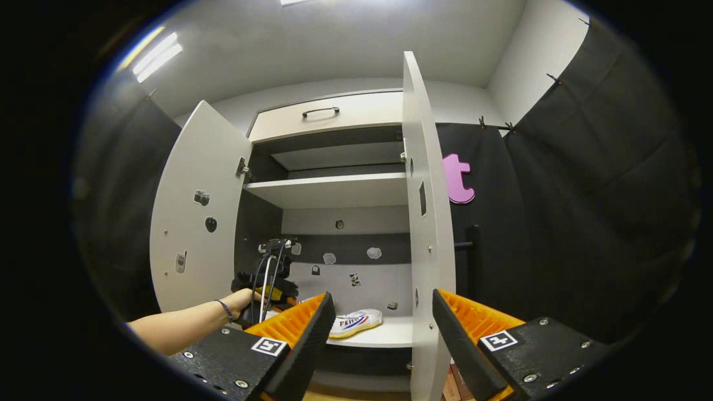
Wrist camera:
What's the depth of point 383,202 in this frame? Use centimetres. 77.2 centimetres.
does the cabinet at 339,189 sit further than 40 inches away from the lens No.
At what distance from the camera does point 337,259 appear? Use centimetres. 82.8 centimetres.
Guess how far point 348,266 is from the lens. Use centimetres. 81.0 centimetres.
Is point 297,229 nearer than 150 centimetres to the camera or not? Yes.
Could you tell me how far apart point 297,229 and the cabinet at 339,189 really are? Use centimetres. 38.2 centimetres.
